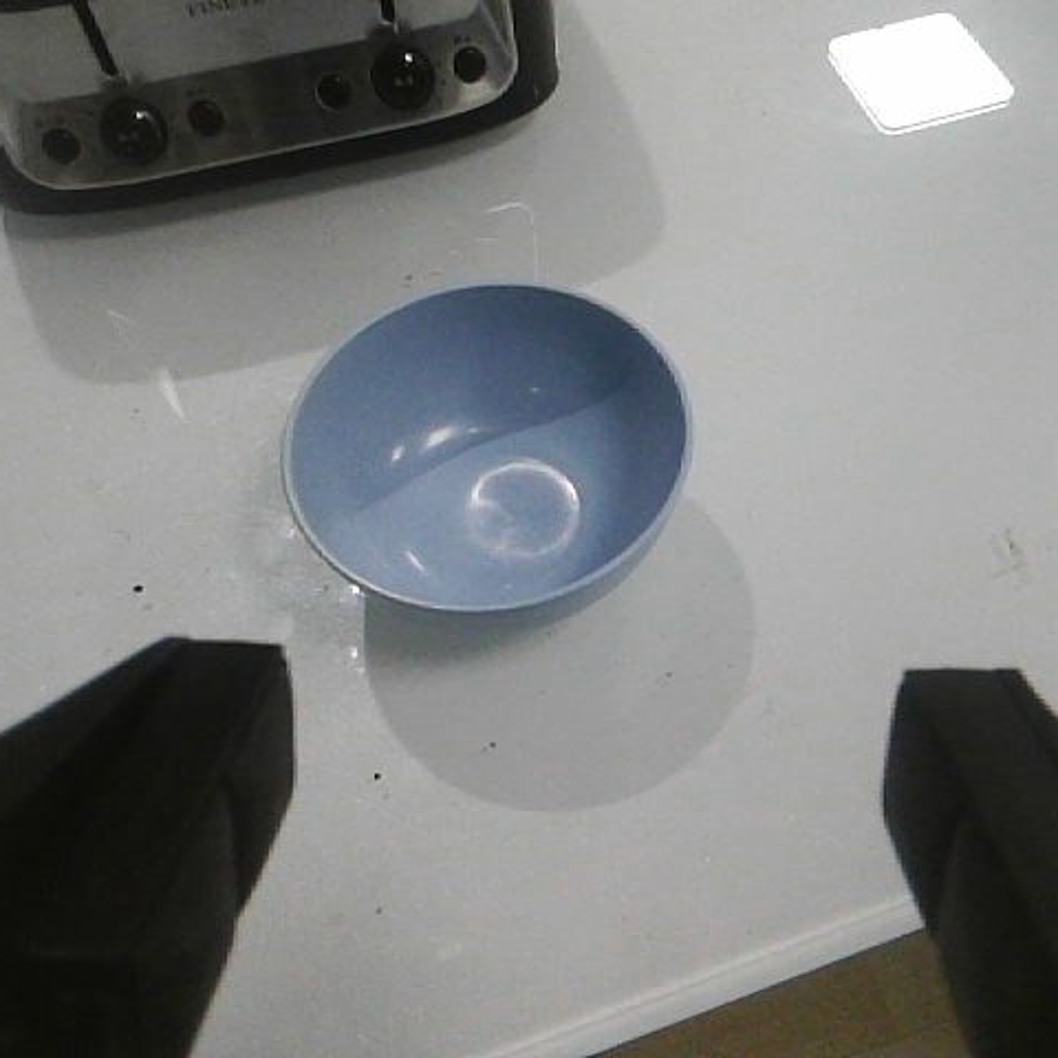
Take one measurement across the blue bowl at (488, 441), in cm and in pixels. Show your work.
Actual span ≈ 13.3 cm
Edges: (285, 448), (688, 448)
Span in pixels = 688 − 285 = 403 px
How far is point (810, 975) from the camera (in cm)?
31.1
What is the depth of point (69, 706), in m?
0.092
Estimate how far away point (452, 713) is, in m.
0.360
